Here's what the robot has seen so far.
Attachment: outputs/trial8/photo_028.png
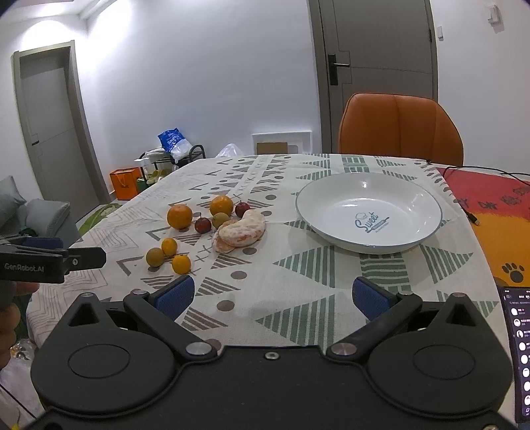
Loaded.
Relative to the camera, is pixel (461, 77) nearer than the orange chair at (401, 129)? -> No
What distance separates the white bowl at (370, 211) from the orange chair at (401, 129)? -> approx 0.601m
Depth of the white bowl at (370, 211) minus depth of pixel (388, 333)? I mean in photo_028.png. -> By about 0.292m.
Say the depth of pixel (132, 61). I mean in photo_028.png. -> 1.702m or so.
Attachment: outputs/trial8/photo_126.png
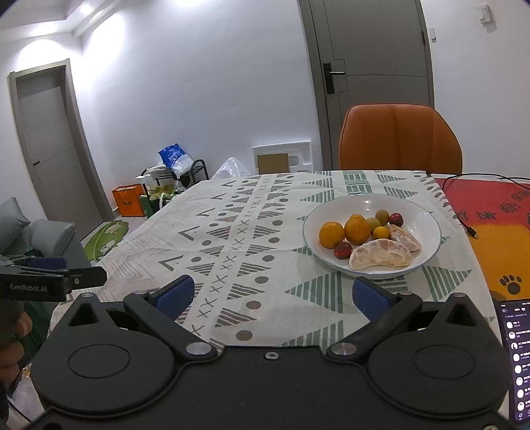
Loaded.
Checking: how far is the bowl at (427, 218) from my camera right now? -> The depth is 0.328m.
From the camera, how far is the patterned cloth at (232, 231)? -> That's 0.448m.
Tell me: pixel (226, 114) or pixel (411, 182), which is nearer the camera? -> Pixel (411, 182) sits closer.
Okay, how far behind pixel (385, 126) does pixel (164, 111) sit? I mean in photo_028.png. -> 1.164m.
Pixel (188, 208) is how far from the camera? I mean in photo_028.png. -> The camera is 0.382m from pixel (188, 208).
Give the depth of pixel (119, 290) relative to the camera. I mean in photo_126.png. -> 0.342m from the camera.
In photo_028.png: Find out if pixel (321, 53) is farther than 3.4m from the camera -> No
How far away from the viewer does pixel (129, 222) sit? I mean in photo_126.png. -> It's 2.364m away.
